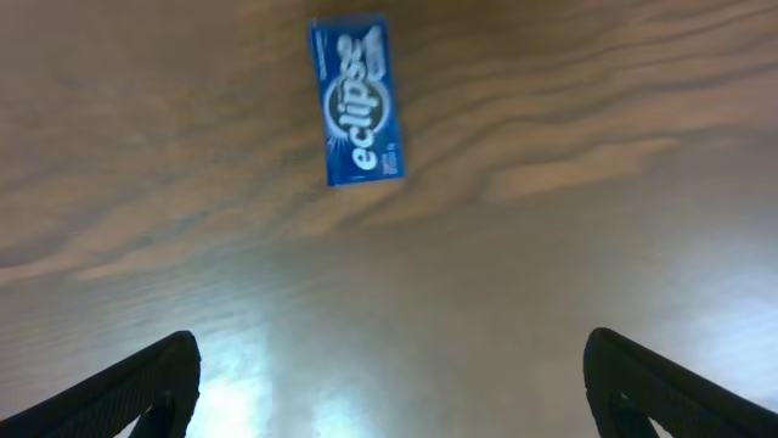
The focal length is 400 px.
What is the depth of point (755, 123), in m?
0.233
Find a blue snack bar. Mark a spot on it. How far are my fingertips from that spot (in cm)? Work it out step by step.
Where the fingertips would meet: pixel (384, 361), depth ≈ 9.5 cm
Blue snack bar: pixel (347, 40), depth ≈ 18.1 cm
Ahead = object depth - fingertip depth = 18.1 - 9.5 = 8.6 cm
Right of the fingertips ≈ -1.7 cm
Down from the fingertips ≈ -11.6 cm
Distance = sqrt(ahead^2 + right^2 + down^2) = sqrt(8.6^2 + (-1.7)^2 + (-11.6)^2) = 14.5 cm
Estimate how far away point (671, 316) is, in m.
0.243
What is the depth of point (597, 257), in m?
0.233
